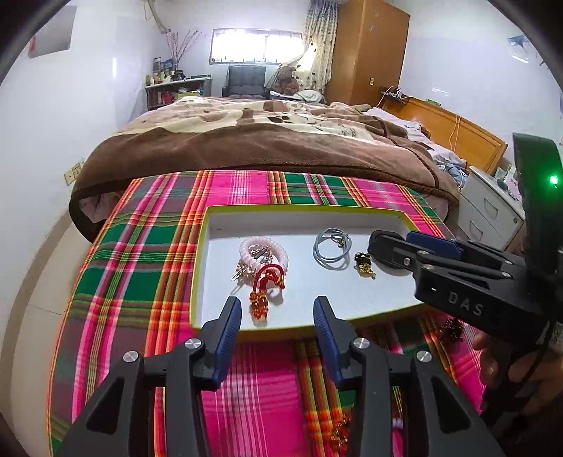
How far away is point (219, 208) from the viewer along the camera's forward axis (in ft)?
0.80

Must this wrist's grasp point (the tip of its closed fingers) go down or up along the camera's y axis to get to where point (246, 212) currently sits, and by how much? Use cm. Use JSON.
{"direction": "up", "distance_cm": 7.4}

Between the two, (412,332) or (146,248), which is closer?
(412,332)

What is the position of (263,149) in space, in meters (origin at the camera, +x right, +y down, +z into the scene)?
(-0.051, -0.310, 0.647)

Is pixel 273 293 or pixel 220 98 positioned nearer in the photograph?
pixel 273 293

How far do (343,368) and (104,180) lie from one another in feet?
2.60

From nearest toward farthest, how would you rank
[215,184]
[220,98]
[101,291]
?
1. [101,291]
2. [215,184]
3. [220,98]

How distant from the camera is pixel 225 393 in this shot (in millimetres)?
132

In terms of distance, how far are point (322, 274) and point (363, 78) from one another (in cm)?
231.7

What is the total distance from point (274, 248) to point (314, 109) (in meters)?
1.31

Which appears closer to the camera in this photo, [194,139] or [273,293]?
[273,293]

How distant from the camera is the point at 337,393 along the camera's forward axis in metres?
0.14

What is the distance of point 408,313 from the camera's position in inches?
7.14

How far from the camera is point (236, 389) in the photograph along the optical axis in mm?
136

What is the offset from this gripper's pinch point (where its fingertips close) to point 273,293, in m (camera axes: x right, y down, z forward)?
(-0.005, 0.010, 0.072)

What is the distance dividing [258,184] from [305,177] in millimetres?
93

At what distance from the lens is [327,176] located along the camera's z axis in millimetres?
399

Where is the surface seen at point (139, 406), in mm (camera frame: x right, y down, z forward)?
(-47, 53, 45)

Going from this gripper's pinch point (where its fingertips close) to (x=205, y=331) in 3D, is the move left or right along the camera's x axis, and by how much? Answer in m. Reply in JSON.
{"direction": "left", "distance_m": 0.033}

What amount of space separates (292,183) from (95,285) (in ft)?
1.08

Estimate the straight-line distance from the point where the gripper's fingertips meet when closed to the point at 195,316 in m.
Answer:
0.07

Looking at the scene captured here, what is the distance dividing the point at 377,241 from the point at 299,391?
18.7 cm

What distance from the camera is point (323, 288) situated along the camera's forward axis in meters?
0.21

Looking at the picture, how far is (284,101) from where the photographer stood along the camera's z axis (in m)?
1.23

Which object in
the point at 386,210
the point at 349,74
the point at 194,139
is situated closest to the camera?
the point at 386,210

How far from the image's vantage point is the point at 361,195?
0.36m

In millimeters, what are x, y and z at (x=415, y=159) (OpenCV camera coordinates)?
(633, -404, 805)
